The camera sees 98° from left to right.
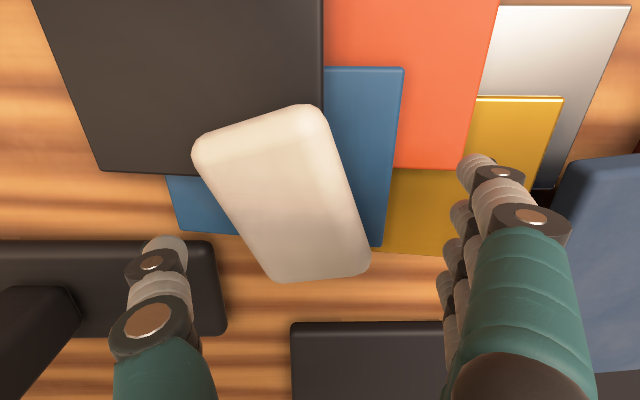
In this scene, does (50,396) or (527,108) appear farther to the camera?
(50,396)

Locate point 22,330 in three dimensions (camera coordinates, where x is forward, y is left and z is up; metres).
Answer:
(0.190, 0.203, -0.089)

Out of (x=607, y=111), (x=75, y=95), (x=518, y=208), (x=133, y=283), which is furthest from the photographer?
(x=607, y=111)

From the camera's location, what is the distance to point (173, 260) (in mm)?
118

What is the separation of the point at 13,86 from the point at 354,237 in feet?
0.773

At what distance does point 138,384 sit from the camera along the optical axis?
0.233ft

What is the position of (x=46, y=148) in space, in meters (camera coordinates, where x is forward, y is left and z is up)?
(0.196, 0.193, 0.036)

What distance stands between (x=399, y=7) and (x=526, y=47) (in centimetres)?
8.9

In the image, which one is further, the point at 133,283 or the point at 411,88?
the point at 411,88

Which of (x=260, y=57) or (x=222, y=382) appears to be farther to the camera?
(x=222, y=382)

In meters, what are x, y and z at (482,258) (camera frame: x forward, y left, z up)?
(0.068, -0.040, -0.014)

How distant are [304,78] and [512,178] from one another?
10.7cm

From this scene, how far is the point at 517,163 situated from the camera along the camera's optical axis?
17.6 centimetres

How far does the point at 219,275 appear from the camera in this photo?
25.5cm

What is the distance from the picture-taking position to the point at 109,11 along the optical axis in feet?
0.479

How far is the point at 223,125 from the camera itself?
0.167 meters

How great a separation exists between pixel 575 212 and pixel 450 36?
0.424 ft

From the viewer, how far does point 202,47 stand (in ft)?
0.485

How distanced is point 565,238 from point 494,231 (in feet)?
0.049

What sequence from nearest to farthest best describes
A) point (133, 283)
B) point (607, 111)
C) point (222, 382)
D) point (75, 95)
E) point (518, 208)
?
point (518, 208) → point (133, 283) → point (75, 95) → point (607, 111) → point (222, 382)

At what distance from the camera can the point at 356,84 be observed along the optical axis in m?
0.153

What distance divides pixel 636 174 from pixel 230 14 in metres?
0.233

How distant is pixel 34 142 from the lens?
0.635ft
